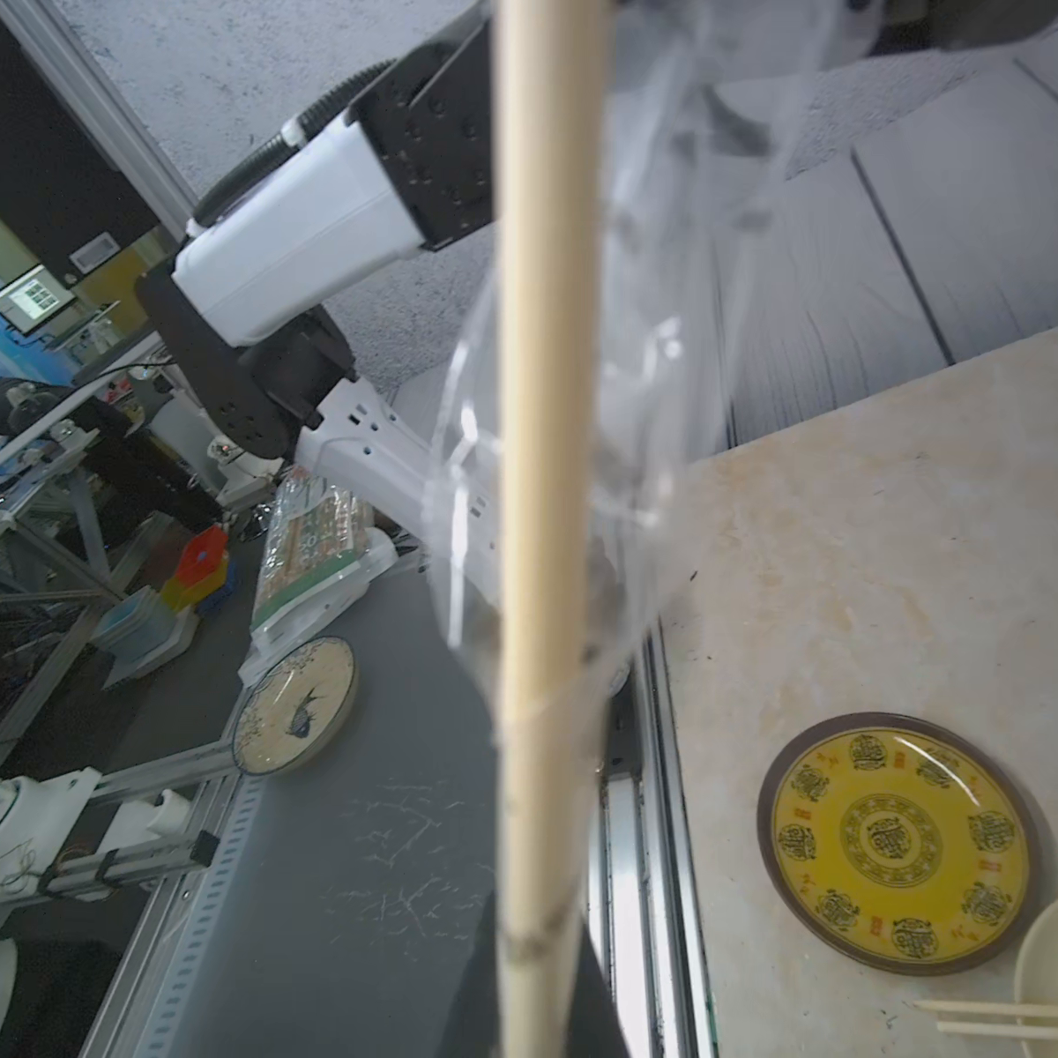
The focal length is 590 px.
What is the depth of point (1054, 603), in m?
0.418
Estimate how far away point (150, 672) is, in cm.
248.2
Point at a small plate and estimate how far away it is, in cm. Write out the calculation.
Pixel: (895, 828)
Opposite edges: (830, 945), (965, 743)
Apparent size = sqrt((965 - 830)^2 + (945 - 743)^2) = 243 px
Physical size: about 14.6 cm
Distance = focal length * physical size / apparent size = 590 * 14.6 / 243 = 35.4 cm
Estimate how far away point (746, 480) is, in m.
0.634
